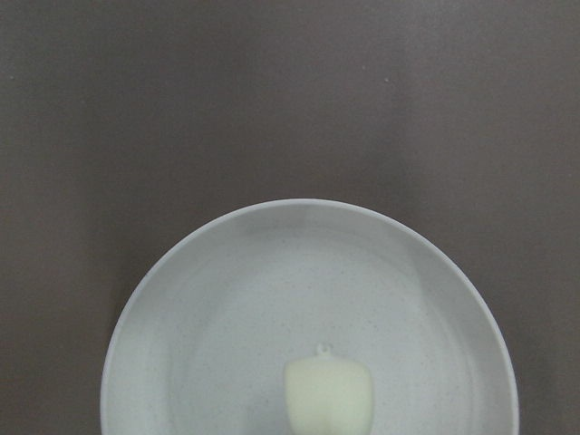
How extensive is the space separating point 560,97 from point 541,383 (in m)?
0.151

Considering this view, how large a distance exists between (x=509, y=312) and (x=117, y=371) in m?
0.201

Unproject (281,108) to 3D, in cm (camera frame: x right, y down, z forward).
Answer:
(-0.6, -6.1, 23.6)

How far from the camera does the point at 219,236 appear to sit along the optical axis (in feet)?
0.684

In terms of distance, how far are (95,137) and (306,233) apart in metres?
0.137

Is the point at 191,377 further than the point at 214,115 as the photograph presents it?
No

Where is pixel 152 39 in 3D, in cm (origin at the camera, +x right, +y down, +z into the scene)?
(-8.1, -10.4, 24.5)

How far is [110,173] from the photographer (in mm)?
242

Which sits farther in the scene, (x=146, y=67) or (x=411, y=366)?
(x=146, y=67)

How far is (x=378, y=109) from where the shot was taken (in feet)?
0.760

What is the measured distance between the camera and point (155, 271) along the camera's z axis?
20.2cm

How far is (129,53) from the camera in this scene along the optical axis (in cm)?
24.6

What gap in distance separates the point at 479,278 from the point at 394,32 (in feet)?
0.468

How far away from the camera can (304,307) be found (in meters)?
0.221

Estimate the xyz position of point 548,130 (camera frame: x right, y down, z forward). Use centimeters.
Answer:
(13.7, -4.6, 22.3)

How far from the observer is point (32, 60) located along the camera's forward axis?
251mm

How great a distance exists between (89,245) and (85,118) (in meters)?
0.074

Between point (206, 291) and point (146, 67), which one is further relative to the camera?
point (146, 67)

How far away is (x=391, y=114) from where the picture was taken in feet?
0.757

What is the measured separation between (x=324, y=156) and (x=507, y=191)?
9.9 centimetres

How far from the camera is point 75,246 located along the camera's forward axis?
0.241 metres
